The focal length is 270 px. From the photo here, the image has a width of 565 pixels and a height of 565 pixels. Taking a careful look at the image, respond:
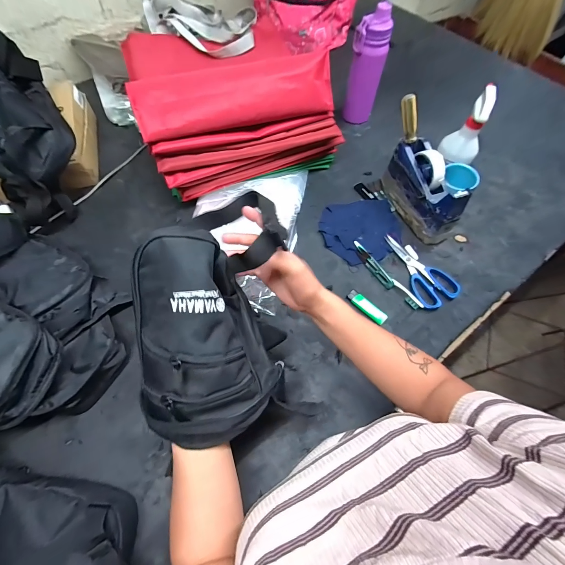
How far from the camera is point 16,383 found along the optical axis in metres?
0.37

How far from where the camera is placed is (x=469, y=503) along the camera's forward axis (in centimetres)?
17.8

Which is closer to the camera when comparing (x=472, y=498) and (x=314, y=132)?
(x=472, y=498)

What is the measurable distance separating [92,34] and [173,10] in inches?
13.06

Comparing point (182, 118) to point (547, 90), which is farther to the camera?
point (547, 90)

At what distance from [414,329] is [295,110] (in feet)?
1.60

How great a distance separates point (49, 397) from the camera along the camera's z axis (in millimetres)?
408

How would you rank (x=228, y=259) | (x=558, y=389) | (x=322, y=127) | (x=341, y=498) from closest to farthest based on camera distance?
(x=341, y=498) < (x=228, y=259) < (x=322, y=127) < (x=558, y=389)

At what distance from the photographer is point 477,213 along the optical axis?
2.063ft

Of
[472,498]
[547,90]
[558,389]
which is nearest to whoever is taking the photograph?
[472,498]

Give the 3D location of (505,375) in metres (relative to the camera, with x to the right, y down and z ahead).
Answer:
(0.959, 0.399, 1.171)

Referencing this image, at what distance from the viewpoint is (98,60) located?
29.18 inches

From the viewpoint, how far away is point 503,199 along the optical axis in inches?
24.93

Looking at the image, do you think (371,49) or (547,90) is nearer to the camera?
(371,49)

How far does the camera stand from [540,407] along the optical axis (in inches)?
48.17

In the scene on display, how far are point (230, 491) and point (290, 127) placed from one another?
0.62 meters

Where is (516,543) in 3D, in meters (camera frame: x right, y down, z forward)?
(0.130, 0.145, 0.152)

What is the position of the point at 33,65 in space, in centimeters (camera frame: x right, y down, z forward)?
(-54.6, -47.7, 59.8)

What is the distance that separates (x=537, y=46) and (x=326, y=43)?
1128 millimetres

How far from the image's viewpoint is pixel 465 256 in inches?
22.46

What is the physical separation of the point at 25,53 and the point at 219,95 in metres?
0.73

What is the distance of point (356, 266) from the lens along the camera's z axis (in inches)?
22.17

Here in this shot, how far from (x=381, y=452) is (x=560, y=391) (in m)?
1.38
